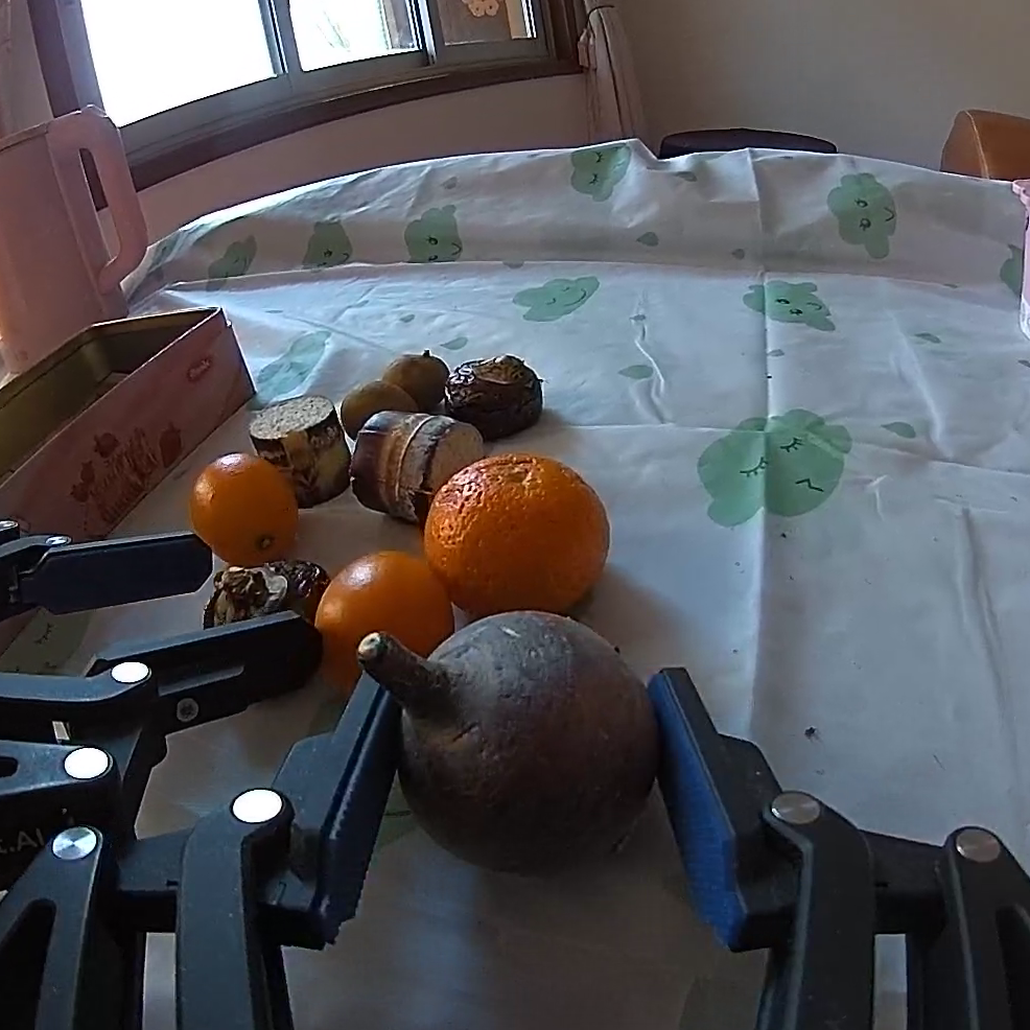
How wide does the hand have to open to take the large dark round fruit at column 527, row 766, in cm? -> About 4.2 centimetres.
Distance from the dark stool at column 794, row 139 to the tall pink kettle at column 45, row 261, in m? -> About 2.104 metres.
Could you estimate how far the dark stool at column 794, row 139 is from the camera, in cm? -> About 170.2 centimetres.
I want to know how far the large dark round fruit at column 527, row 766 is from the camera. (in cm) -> About 8.9 centimetres.
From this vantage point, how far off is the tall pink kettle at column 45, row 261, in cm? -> About 40.6 centimetres.
